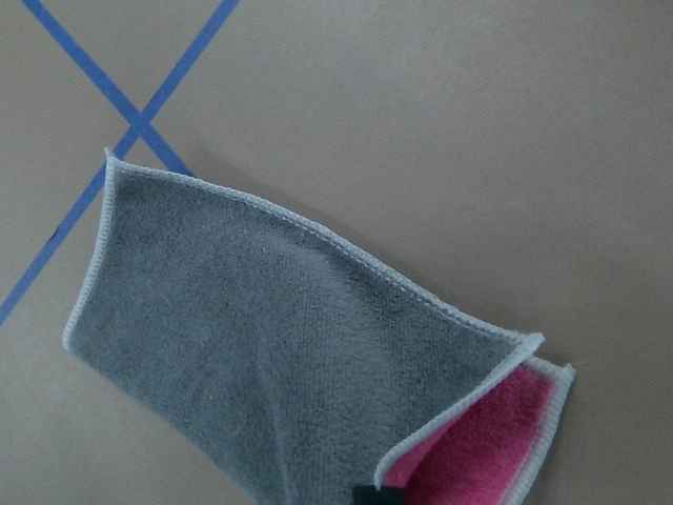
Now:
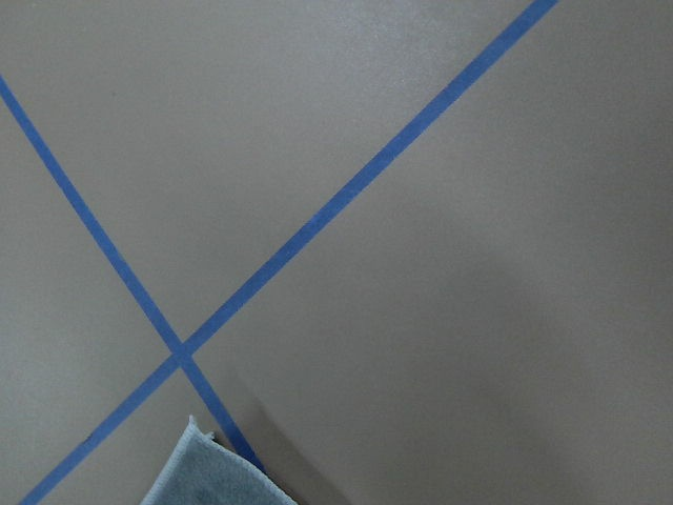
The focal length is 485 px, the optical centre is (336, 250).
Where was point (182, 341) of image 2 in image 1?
[139, 110]
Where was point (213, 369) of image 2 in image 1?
[172, 130]
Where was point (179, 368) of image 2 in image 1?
[139, 138]
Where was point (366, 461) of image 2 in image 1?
[337, 185]
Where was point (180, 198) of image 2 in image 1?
out of view
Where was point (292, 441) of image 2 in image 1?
[257, 183]
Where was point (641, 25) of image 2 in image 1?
out of view
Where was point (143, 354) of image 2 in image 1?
[102, 133]
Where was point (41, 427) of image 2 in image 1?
[8, 235]
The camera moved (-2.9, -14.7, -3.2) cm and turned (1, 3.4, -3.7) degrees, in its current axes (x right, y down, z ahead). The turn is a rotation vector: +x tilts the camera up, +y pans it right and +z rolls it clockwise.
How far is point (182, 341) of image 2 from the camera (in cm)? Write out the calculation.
In image 1: (139, 110)
Lens distortion: small
Without the rotation = (139, 110) rotated by (-1, -3.4, 3.7) degrees = (115, 102)
Parallax in y = 102 - 341 = -239 px
Pixels from centre = 102 - 250 = -148 px
Depth = (focal length * move down - pixels from centre * move ahead) / parallax = (485 * (-14.7) - (-148) * (-3.2)) / (-239) = (-7129.5 - 473.6) / (-239) = -7603.1 / (-239) = 31.8 cm
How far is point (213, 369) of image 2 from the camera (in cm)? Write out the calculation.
In image 1: (172, 130)
Lens distortion: small
Without the rotation = (172, 130) rotated by (-1, -3.4, 3.7) degrees = (148, 125)
Parallax in y = 125 - 369 = -244 px
Pixels from centre = 125 - 250 = -125 px
Depth = (focal length * move down - pixels from centre * move ahead) / parallax = (485 * (-14.7) - (-125) * (-3.2)) / (-244) = (-7129.5 - 400) / (-244) = -7529.5 / (-244) = 30.9 cm
